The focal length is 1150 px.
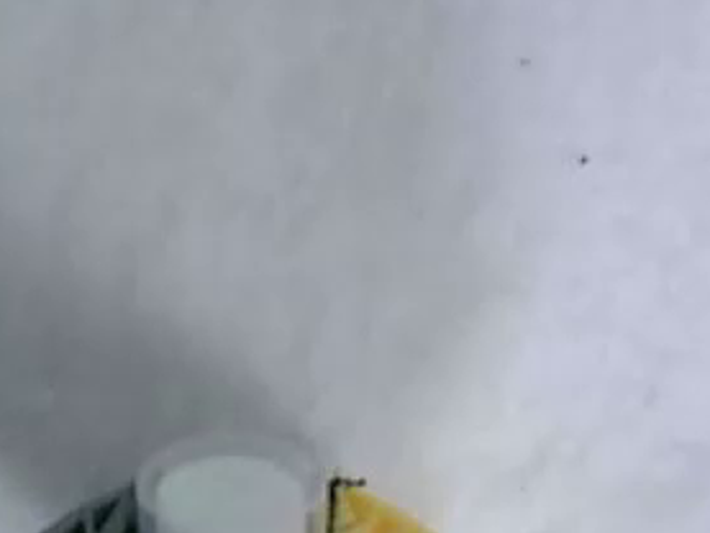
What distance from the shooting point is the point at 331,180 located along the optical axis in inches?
4.76

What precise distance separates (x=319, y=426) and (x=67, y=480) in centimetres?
2.8

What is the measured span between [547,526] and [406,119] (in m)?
0.049

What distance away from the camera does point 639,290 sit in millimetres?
129

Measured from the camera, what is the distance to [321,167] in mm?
121

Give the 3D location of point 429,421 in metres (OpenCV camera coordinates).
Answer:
(0.008, 0.017, 0.127)

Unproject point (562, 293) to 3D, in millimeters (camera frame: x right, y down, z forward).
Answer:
(22, 3, 127)

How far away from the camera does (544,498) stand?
13.1cm

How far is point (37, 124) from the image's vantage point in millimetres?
116

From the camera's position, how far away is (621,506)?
0.133m

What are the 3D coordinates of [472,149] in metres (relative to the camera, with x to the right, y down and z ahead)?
(0.012, -0.012, 0.123)

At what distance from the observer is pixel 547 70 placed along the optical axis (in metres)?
0.123

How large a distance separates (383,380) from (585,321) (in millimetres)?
23

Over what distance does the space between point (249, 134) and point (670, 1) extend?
0.149 feet

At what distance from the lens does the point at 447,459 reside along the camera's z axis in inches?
5.06

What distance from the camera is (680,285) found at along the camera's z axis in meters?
0.130
